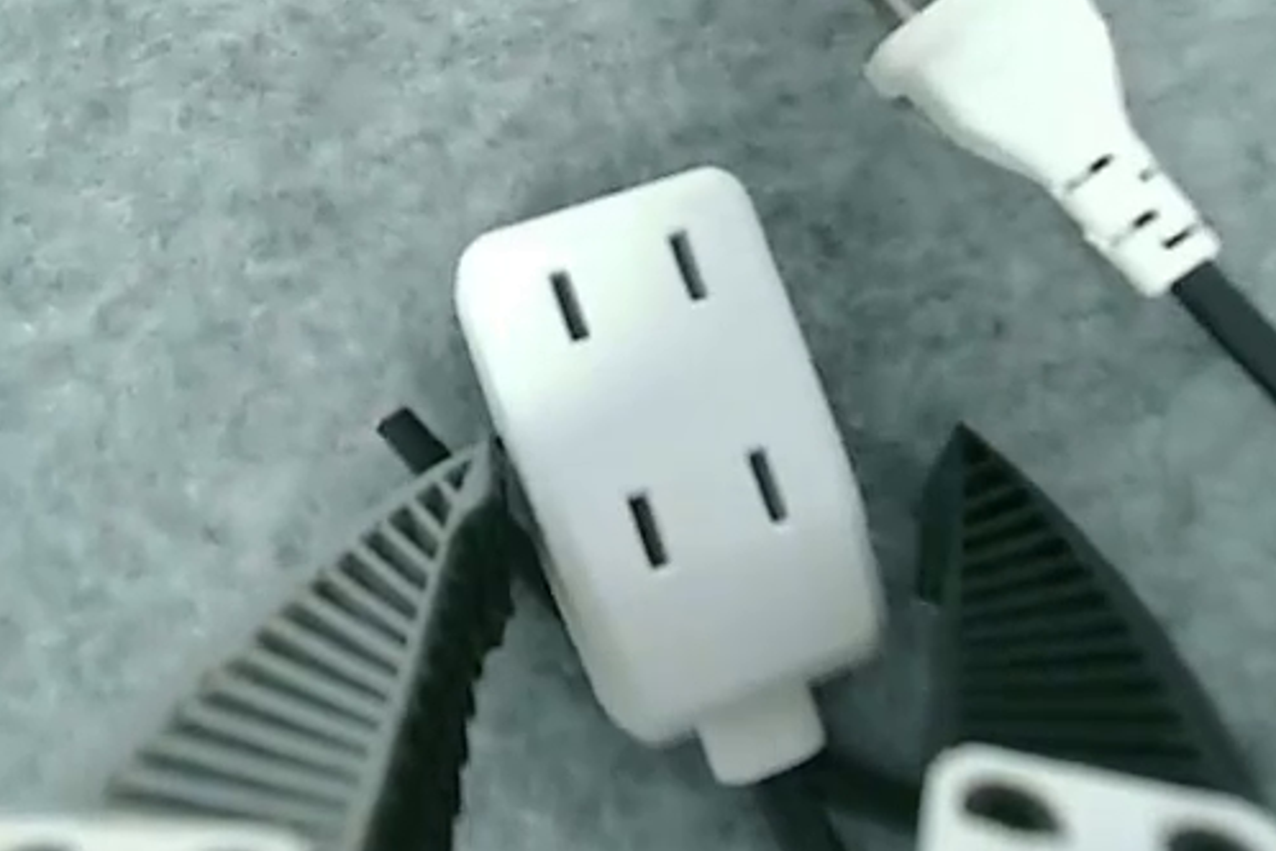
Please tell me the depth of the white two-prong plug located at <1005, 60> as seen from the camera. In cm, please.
12.1 centimetres.
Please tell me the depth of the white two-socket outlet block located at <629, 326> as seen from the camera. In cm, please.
11.8 centimetres.
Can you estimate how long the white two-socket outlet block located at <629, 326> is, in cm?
6.1 centimetres.
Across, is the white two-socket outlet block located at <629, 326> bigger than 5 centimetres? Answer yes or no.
No.
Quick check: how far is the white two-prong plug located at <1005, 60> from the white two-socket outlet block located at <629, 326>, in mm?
48 millimetres.
